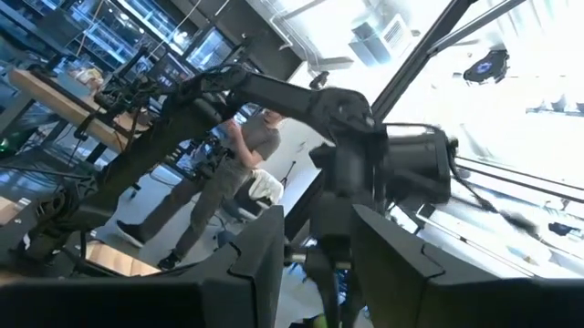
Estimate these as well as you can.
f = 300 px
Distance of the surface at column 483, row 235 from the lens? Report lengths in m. around 4.37m
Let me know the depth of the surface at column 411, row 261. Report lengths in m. around 0.06m
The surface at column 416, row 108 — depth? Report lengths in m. around 3.34m
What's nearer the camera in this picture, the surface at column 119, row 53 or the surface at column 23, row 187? the surface at column 23, row 187
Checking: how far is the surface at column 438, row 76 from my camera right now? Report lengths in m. around 3.19m
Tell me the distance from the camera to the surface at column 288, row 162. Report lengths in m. around 4.78m
